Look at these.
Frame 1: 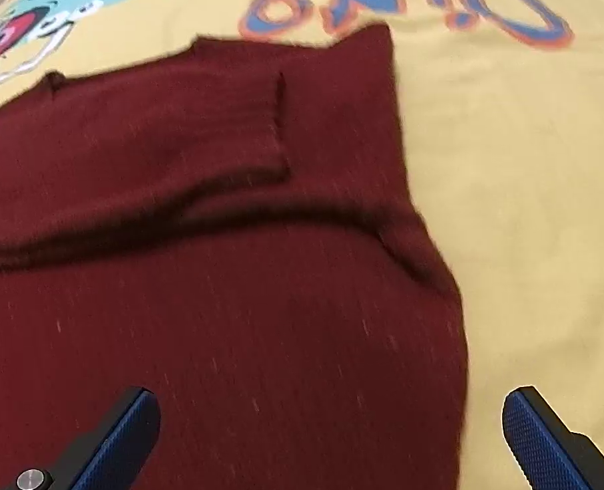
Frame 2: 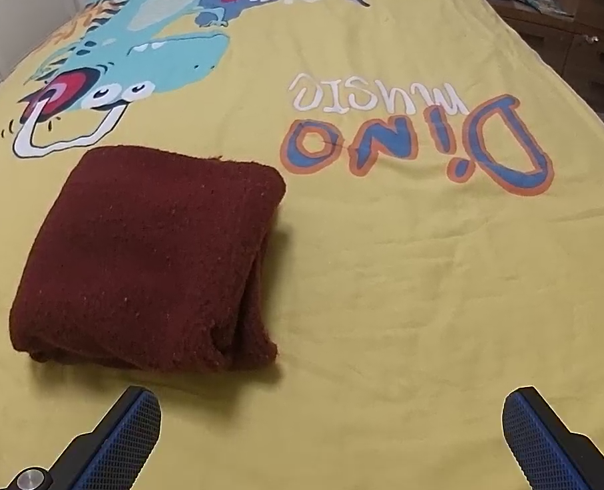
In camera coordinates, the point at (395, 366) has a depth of 32.0 cm.
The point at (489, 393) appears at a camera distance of 29.4 cm.
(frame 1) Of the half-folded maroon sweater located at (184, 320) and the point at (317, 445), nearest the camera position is the point at (317, 445).
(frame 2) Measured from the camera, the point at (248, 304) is 32.1 cm away.
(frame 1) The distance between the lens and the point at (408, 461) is 15.6 cm.
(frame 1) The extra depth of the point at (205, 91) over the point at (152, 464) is 10.5 cm.
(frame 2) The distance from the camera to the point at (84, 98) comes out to 68.4 cm.
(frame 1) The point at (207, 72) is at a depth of 28.1 cm.
